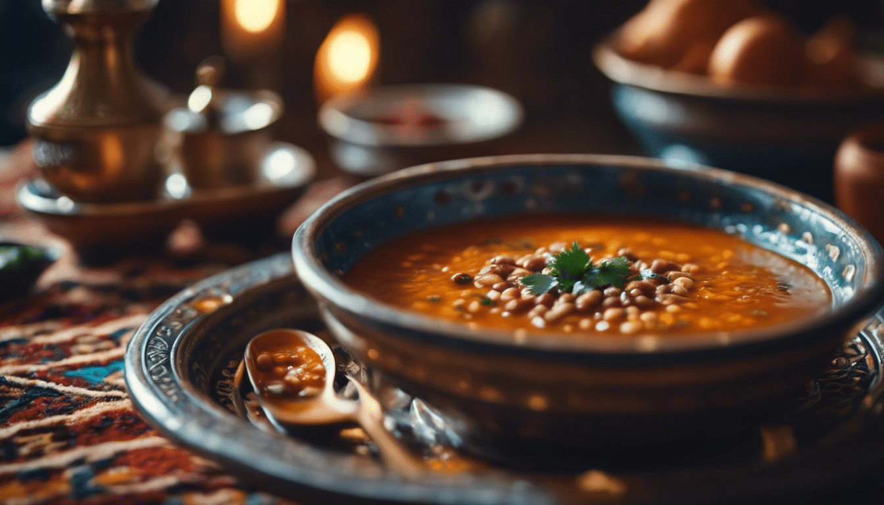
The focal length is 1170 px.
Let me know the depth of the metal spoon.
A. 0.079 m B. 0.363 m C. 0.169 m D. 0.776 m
B.
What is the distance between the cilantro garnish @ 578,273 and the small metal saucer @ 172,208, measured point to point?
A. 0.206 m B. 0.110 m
A.
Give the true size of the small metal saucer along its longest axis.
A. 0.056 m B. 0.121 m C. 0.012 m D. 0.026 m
B.
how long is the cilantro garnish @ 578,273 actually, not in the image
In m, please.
0.035 m
